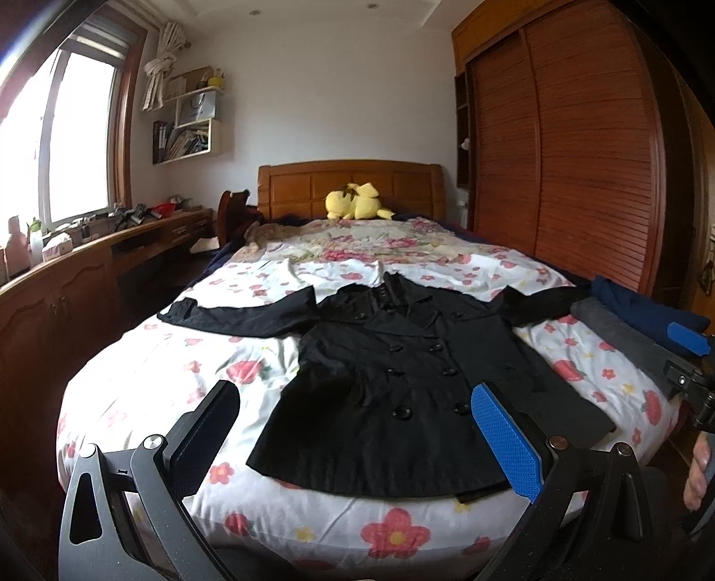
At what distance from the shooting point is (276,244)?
3.873ft

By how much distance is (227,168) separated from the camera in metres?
1.791

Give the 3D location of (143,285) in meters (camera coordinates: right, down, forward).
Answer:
(-1.026, -0.056, 1.059)

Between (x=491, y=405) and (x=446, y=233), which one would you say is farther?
(x=446, y=233)

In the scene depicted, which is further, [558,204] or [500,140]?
[500,140]

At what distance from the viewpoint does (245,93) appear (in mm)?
1608

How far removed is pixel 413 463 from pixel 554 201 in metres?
1.310

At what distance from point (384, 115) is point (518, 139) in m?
1.031

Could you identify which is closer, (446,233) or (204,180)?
(446,233)

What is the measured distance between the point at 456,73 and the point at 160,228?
240.3 cm

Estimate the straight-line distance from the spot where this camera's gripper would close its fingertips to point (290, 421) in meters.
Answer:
0.139

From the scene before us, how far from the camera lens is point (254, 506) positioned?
0.160 metres

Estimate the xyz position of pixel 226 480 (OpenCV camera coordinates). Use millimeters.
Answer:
(-108, 152, 177)

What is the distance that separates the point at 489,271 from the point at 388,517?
0.575m

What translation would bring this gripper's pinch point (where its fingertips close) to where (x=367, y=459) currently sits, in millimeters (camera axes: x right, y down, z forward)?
(8, 99, 73)

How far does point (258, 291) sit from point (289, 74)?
2002mm

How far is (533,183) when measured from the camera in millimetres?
1137

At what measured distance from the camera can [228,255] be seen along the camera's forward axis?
1.071 metres

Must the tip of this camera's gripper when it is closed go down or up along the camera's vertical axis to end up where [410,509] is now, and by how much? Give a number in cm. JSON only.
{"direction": "down", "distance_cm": 12.8}

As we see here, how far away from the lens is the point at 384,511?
16.7cm

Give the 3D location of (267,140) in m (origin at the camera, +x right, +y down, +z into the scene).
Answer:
(-0.667, -1.157, 1.761)

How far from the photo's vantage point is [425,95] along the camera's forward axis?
5.665 ft

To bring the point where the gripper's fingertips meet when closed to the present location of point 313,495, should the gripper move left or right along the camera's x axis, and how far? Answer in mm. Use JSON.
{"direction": "left", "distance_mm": 34}

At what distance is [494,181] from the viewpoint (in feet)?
5.030

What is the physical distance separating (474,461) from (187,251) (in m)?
1.684

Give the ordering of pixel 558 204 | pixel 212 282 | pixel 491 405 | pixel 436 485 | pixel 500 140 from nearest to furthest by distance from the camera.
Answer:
pixel 491 405, pixel 436 485, pixel 212 282, pixel 558 204, pixel 500 140

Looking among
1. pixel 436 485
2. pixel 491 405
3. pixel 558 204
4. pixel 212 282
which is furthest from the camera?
pixel 558 204
